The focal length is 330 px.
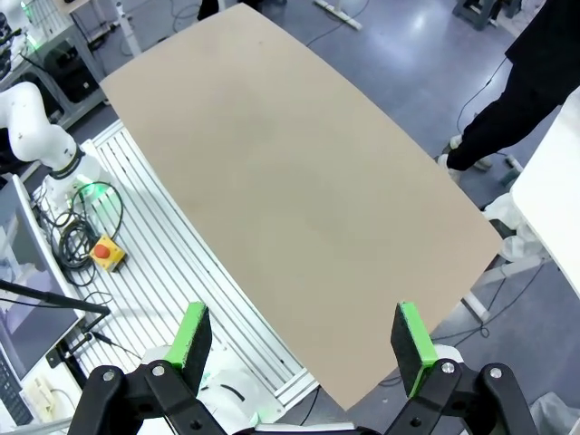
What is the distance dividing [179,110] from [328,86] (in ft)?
1.42

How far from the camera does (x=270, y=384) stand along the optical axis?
0.77 meters

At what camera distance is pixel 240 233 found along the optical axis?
75.1 cm

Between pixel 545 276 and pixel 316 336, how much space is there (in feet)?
5.92

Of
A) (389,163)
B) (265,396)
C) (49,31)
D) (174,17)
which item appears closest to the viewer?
(265,396)

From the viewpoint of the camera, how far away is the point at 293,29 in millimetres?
2198

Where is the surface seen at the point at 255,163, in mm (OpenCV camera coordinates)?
(-92, -152, 808)

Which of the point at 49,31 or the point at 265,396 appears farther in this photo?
the point at 49,31

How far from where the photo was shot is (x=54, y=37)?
3.956 ft

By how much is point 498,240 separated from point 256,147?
695 mm

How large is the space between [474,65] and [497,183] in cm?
109.6

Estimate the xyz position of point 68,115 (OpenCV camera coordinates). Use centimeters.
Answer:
(-146.4, -71.3, 172.1)

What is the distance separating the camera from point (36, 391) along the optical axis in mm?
649

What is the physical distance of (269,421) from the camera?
2.365 feet

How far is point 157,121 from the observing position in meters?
0.85

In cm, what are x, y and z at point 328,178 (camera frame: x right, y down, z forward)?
(9.0, -11.4, 80.1)

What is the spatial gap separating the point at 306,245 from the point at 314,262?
43mm

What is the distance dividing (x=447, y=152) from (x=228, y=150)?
157.2 cm

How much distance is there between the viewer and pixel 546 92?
35.93 inches

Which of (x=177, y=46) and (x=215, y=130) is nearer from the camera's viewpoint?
(x=215, y=130)

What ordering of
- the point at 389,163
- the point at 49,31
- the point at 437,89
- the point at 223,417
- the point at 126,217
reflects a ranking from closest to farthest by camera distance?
1. the point at 223,417
2. the point at 389,163
3. the point at 126,217
4. the point at 49,31
5. the point at 437,89

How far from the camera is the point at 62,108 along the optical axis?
1634 mm
